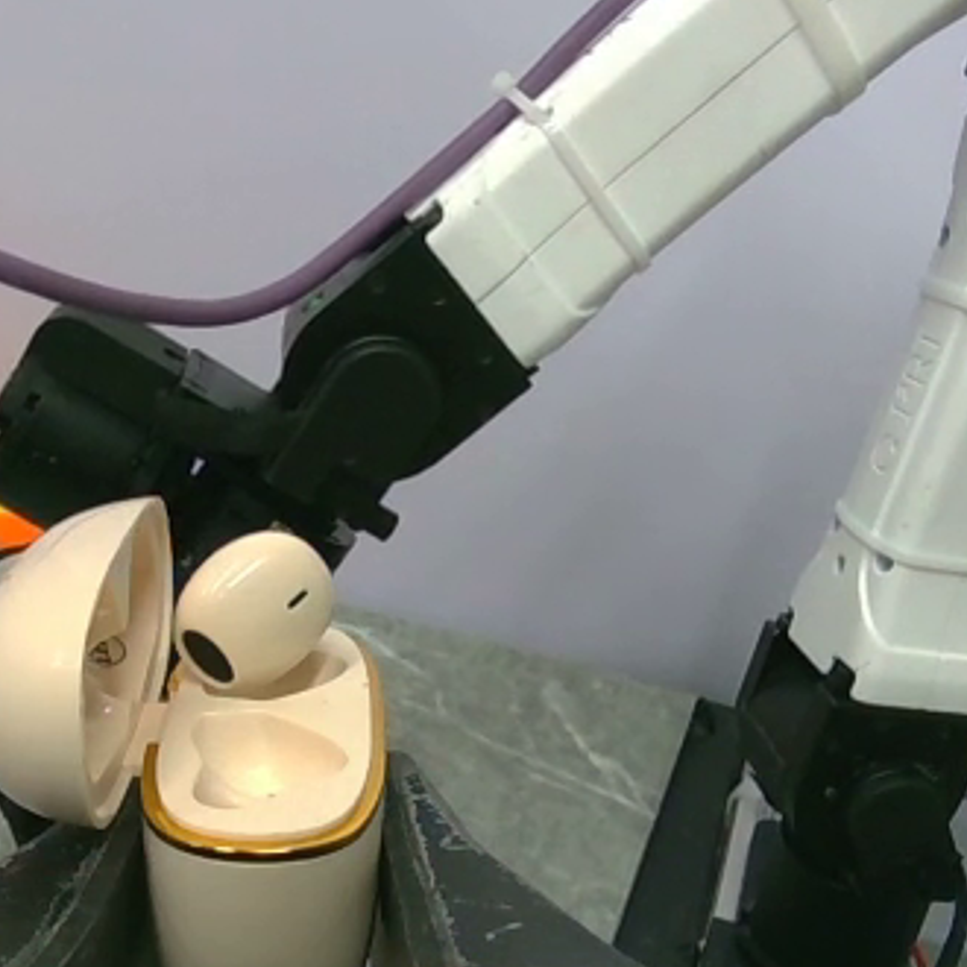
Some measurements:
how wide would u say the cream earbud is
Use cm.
1.8 centimetres
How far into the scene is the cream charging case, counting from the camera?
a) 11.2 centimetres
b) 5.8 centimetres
a
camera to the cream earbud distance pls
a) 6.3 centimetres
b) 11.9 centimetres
b
